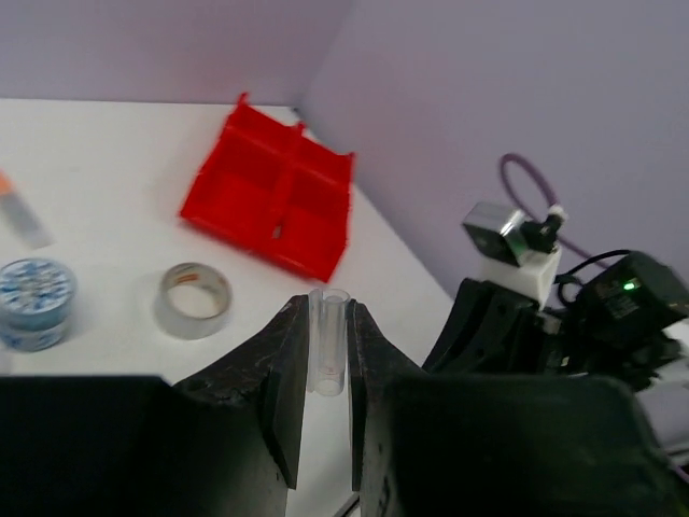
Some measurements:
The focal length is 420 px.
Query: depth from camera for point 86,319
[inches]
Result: 18.0 inches
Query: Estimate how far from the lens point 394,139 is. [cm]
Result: 88.1 centimetres
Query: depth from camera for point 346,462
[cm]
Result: 51.4 centimetres
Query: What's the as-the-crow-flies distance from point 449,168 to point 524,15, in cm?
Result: 27.5 centimetres
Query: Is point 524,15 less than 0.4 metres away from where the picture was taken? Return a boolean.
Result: False
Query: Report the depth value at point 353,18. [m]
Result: 0.869 metres
